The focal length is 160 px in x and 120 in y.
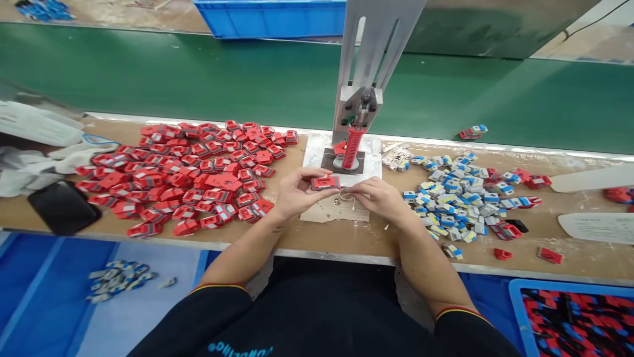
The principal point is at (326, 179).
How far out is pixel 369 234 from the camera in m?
0.345

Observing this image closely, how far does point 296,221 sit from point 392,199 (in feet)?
0.700

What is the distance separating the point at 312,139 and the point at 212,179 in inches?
10.92

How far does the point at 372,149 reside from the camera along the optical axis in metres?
0.411

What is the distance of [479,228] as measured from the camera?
1.096 ft

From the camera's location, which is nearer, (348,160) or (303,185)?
(348,160)

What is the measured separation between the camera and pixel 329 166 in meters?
0.362

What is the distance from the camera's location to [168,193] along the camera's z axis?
0.337 metres

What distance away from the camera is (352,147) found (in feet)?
0.759

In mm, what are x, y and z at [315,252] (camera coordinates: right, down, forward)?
(-23, 207, 331)

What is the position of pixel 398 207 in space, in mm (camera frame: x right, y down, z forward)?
(124, 64, 266)

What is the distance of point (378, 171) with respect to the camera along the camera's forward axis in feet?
1.275

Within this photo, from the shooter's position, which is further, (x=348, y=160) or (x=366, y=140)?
(x=366, y=140)

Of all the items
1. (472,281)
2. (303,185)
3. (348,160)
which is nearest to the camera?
(348,160)

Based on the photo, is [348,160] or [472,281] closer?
[348,160]

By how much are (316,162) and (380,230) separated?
0.258 m

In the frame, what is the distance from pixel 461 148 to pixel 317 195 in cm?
46.3

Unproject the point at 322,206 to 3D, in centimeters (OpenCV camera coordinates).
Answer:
(-0.7, 8.3, 36.3)

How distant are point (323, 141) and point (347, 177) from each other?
14.6 centimetres

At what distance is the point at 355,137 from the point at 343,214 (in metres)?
0.231

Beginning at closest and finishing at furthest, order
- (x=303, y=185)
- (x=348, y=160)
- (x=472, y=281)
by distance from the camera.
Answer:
(x=348, y=160), (x=303, y=185), (x=472, y=281)

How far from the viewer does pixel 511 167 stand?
1.406ft

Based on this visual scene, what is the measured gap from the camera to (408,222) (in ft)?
0.886
